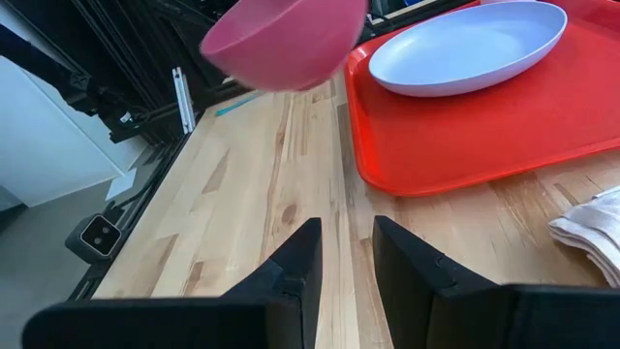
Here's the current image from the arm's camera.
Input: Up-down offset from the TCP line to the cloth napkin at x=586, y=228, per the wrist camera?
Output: down 45 mm
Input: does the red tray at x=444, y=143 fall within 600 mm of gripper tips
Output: yes
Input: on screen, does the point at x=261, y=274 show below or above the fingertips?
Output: below
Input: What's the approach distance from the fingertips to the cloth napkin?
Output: approx. 77 mm
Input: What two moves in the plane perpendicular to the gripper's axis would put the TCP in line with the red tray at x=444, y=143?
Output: right 128 mm, down 34 mm
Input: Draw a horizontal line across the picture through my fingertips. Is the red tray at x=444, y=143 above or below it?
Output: above
